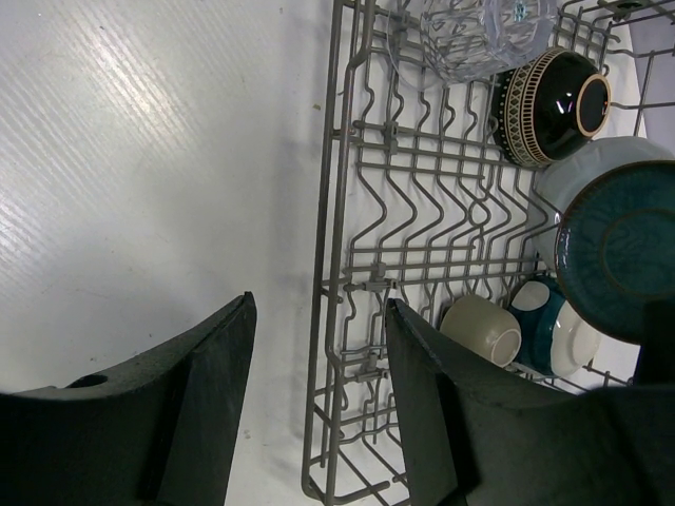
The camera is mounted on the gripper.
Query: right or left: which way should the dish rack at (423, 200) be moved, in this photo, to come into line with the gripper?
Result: Left.
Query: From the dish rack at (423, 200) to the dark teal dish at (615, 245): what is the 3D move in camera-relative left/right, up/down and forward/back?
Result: Right 16.1 centimeters, down 4.1 centimeters, back 2.5 centimeters.
